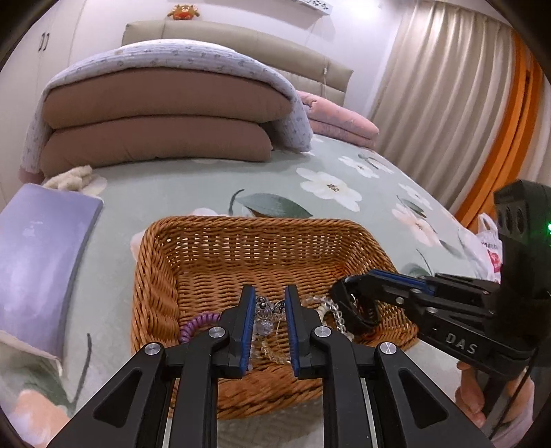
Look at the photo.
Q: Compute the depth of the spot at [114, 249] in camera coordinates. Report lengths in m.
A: Somewhere near 0.23 m.
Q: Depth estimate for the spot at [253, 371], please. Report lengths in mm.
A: It's 161 mm away.
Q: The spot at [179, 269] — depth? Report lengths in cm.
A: Approximately 22 cm.
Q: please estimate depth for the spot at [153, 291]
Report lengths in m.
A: The camera is 0.15 m from the spot at [153, 291].
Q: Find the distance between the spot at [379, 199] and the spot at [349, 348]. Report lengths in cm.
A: Around 64 cm.
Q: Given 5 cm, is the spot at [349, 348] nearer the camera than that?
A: No.
